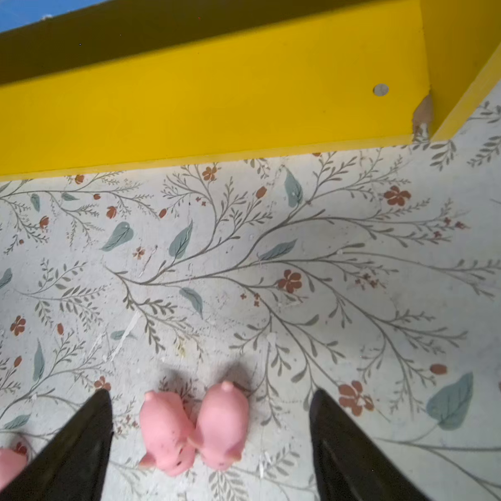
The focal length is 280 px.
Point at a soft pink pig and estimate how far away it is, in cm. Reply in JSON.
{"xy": [165, 425], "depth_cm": 17.5}
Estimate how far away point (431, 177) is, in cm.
18.8
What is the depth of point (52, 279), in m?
0.259
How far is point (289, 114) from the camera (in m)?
0.219
